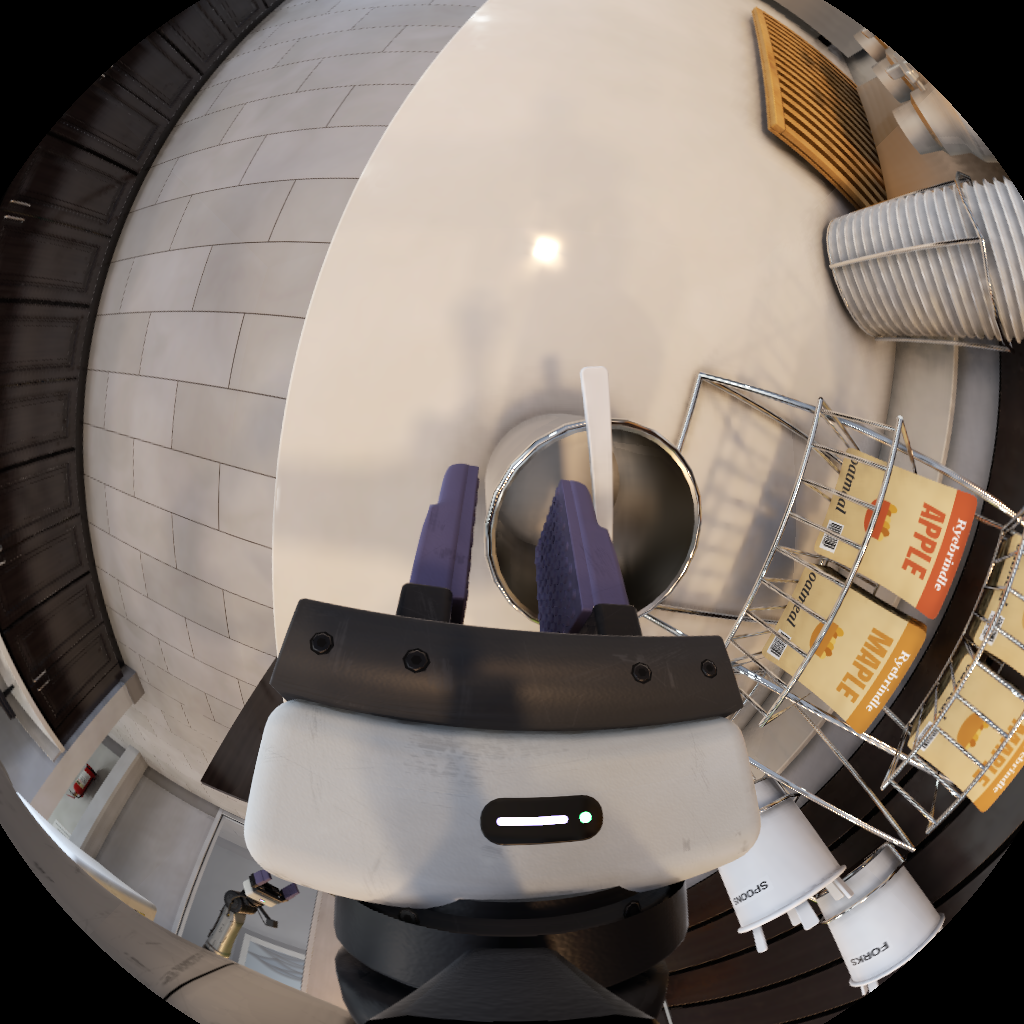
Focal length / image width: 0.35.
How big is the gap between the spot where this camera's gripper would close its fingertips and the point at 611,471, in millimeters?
49

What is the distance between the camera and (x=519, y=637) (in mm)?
66

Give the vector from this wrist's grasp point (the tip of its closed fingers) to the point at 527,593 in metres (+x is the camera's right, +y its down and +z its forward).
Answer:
(0.009, 0.042, 0.054)

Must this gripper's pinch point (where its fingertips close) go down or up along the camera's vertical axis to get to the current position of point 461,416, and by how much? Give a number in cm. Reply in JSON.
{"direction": "up", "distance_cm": 6.7}

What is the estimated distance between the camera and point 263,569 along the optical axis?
3.972 feet

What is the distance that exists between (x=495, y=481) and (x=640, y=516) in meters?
0.106

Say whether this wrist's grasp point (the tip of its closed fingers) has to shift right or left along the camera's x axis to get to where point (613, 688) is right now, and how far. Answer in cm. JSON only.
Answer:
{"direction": "right", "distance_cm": 2.0}

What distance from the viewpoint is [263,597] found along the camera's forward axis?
1.246 metres

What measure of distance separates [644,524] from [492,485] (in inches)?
4.05

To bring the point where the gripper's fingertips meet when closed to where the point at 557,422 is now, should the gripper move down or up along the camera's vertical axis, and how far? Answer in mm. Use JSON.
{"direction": "up", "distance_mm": 45}

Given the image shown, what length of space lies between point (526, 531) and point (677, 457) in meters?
0.141

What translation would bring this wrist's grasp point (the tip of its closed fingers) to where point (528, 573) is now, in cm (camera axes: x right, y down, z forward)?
(1.1, 3.6, 8.3)

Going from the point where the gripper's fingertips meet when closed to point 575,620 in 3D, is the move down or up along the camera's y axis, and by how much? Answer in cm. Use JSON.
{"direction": "down", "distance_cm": 2.6}

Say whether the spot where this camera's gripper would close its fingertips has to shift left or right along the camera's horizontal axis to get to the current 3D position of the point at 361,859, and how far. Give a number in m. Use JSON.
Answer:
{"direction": "left", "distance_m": 0.020}

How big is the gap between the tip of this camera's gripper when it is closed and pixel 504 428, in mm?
133

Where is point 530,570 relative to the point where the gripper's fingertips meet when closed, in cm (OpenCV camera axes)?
(1.2, 3.6, 9.0)

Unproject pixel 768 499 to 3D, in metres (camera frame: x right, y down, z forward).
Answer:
(0.246, -0.012, 0.286)

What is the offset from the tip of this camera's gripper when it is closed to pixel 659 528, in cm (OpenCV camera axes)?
(8.7, 0.9, 6.8)

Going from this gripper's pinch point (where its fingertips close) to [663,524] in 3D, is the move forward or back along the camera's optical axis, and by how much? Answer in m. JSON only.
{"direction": "forward", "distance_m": 0.064}

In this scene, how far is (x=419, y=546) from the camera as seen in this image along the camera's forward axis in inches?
3.41
